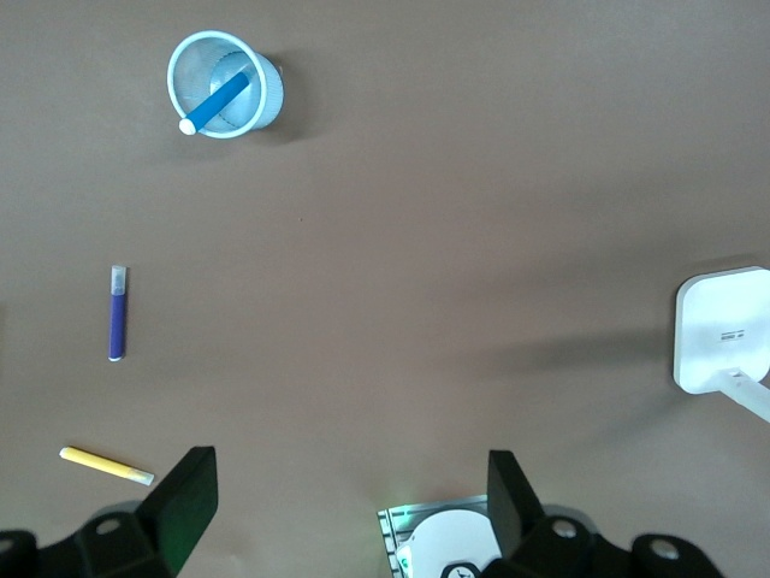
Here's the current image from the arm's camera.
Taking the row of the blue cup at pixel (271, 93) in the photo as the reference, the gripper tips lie below it.
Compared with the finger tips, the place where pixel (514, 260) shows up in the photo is higher.
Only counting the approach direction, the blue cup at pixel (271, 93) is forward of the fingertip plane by 0.33m.
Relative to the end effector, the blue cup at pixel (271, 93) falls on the left.
